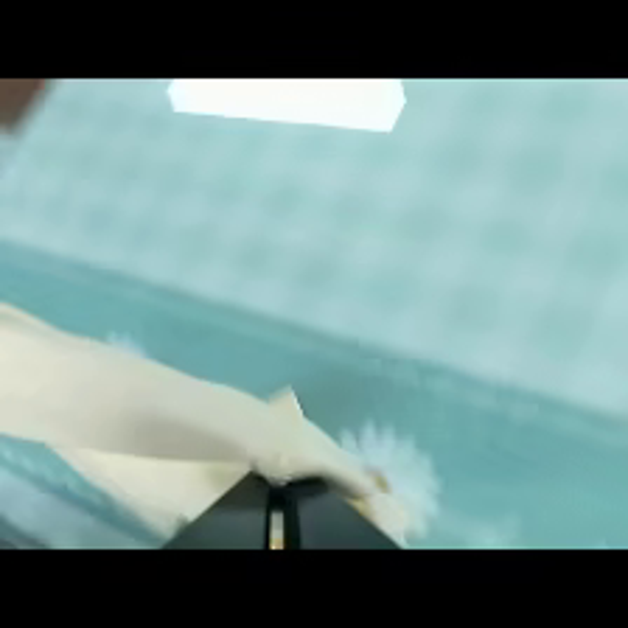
**Question:** How far does the surface at [65, 534] lie from the point of view of this shot? Round it.
**Answer:** ~0.64 metres

**Question:** As seen in the photo, which lies farther from the camera: the surface at [562, 197] or the surface at [211, 130]?
**Answer:** the surface at [211, 130]

**Question:** how about the surface at [259, 130], is it farther than 0.4 metres from the camera
(yes/no)
**Answer:** yes

**Question:** Give an estimate of the distance between the surface at [259, 130] and the surface at [562, 197]. Round it.
**Answer:** ~0.33 metres

**Question:** Tell me how far into the scene the surface at [562, 511] sits, measured from the camera. Round it.
**Answer:** ~0.48 metres

**Question:** how far apart the surface at [211, 130] and the surface at [562, 511]
Round it.
**Answer:** ~0.54 metres

